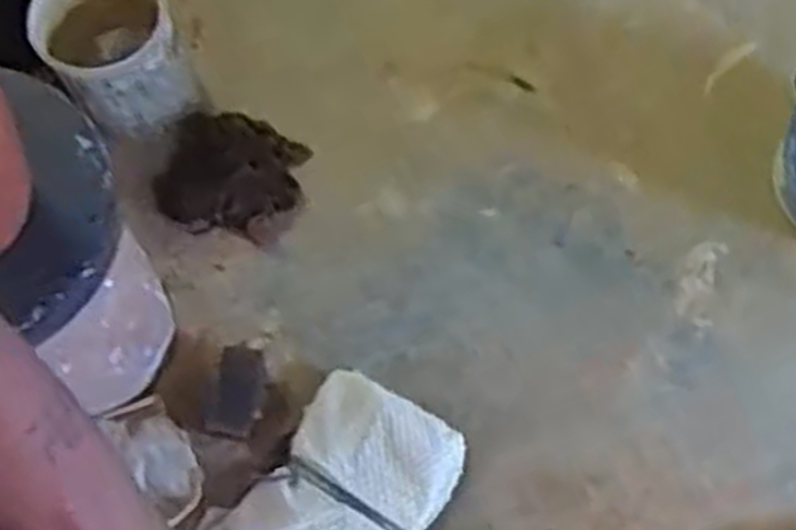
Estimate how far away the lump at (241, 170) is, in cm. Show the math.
Edges: (171, 152), (297, 208)
Physical span ≈ 20.0 cm
Span in pixels = √((297 - 171)² + (208 - 152)²) = 138 px
Focal length ≈ 1060 px
Depth = focal length · physical span / span in pixels = 1060 · 20.0 / 138 = 153.6 cm
